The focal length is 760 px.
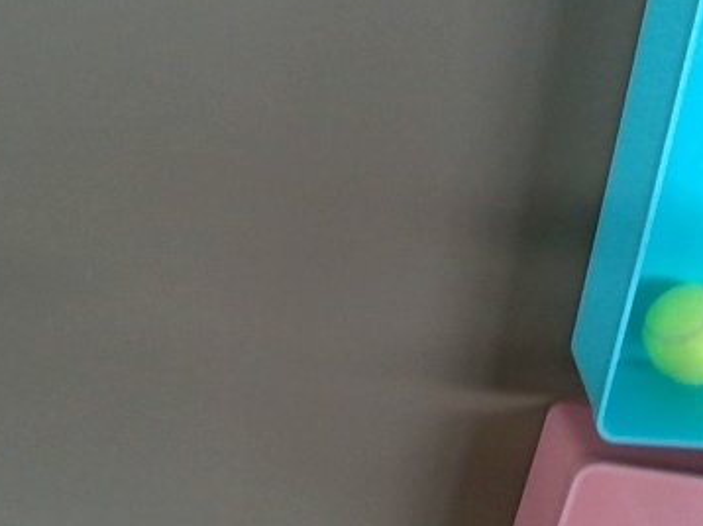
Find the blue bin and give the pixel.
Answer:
(631, 226)

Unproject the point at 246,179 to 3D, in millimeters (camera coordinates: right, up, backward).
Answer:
(-65, 51, -485)

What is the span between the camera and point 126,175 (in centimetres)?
48.5

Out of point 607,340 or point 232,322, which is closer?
point 607,340

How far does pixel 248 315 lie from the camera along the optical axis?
20.18 inches

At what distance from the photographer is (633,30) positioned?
1.454ft

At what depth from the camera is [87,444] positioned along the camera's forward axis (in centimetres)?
53.9

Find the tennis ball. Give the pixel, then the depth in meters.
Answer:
(696, 332), 0.450 meters

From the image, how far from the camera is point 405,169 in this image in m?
0.481

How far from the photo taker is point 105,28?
0.452 metres

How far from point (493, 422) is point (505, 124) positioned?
208mm

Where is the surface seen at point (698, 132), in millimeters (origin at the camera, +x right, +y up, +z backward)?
(213, 80, -462)

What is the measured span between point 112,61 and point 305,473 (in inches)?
11.87

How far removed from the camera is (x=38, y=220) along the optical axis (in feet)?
1.630

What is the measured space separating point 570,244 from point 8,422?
0.406 m

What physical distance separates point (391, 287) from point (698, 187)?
205mm

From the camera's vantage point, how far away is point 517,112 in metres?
0.462

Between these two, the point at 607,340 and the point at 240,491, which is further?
the point at 240,491
